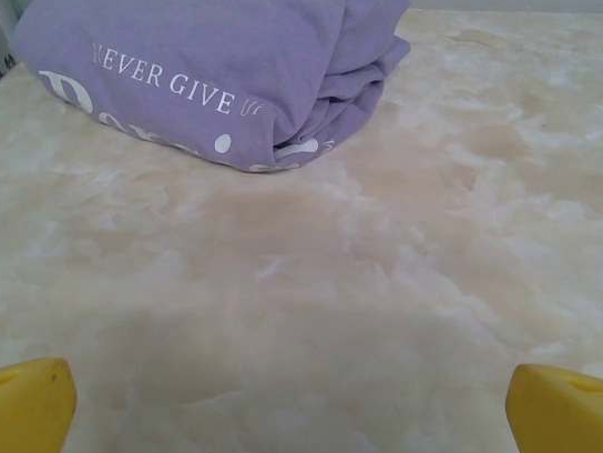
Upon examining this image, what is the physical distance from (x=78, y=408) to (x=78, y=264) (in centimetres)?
7.0

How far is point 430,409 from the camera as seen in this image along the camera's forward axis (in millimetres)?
157

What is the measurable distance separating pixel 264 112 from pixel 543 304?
0.512 feet

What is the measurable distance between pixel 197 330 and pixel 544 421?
130mm

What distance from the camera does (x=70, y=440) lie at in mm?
149

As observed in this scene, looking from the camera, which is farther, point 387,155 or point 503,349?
point 387,155

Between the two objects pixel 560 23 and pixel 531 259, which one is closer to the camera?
pixel 531 259

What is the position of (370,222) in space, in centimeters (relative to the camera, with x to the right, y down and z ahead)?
(3.4, -0.2, 21.9)

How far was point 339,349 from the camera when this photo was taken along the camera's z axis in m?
0.17

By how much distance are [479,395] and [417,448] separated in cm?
3.1

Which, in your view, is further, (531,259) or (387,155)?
(387,155)

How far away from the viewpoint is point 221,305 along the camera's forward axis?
0.19 meters

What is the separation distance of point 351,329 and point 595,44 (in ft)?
1.08

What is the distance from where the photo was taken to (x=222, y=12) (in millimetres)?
236

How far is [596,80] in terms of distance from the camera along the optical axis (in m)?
0.31

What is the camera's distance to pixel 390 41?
0.27 metres

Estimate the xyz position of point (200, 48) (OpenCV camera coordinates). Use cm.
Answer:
(-5.4, -9.5, 23.1)

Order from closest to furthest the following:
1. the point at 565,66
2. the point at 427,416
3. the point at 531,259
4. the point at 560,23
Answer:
the point at 427,416 → the point at 531,259 → the point at 565,66 → the point at 560,23

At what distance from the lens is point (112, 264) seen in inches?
7.91

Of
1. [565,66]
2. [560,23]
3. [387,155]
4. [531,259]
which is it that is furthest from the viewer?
[560,23]

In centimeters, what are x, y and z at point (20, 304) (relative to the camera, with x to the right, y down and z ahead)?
(-12.3, 3.4, 18.6)

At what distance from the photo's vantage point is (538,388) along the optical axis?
0.281ft

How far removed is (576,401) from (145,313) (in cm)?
15.6
